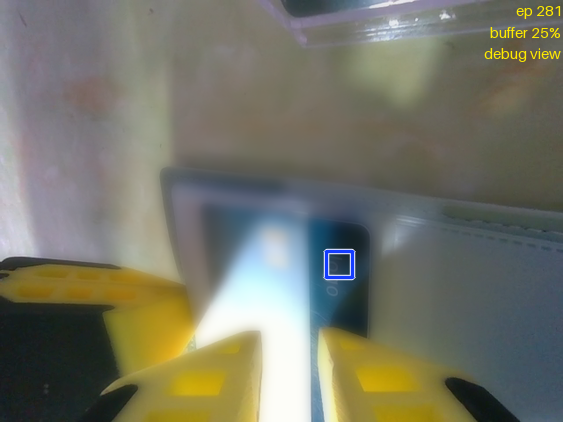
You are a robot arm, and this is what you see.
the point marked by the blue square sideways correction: Right: 12 millimeters.
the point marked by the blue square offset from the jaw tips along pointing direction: 5 millimeters.
